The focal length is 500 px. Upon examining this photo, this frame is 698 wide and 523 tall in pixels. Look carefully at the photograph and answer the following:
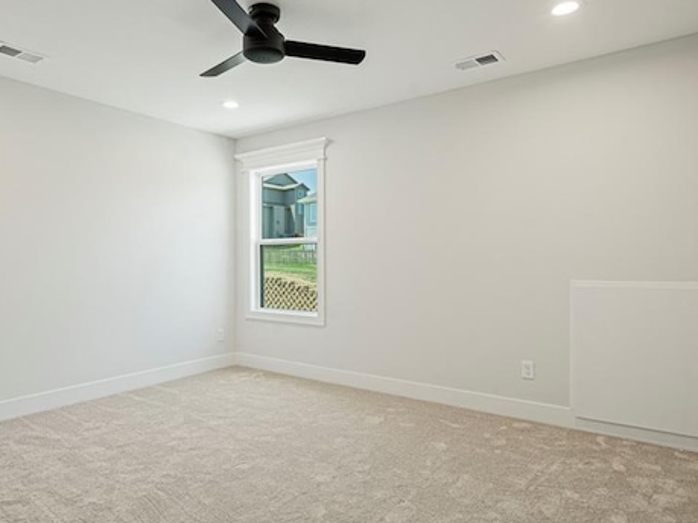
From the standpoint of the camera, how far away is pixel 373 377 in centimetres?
456

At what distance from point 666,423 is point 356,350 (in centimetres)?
232

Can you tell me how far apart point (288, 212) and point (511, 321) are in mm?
2580

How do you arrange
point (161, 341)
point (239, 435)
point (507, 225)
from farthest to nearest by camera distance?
point (161, 341) > point (507, 225) > point (239, 435)

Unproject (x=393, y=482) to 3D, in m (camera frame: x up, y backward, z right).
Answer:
(-1.17, -2.68, 0.22)

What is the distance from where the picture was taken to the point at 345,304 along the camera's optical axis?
4.74 m

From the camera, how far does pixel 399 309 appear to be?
4.45m

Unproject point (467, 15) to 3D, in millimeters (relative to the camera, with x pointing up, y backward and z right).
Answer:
(1398, -2952, 661)

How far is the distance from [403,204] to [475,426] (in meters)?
1.89

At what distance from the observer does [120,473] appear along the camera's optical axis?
263 centimetres

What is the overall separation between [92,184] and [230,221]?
5.50 feet

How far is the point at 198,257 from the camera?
5111 millimetres

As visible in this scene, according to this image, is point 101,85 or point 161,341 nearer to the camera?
point 101,85

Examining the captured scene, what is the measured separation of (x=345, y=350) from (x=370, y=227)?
1.18m

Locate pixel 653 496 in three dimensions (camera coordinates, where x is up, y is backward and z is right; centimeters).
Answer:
(-116, -265, 148)

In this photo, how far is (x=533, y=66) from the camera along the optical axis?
3746 millimetres

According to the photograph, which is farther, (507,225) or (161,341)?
(161,341)

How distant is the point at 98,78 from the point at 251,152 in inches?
77.9

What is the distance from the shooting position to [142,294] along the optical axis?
4.52m

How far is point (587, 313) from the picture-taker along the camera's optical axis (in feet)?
11.9

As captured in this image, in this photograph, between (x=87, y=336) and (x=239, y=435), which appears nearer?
(x=239, y=435)

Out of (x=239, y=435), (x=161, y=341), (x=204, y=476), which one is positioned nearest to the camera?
(x=204, y=476)

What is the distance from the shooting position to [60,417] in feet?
11.7
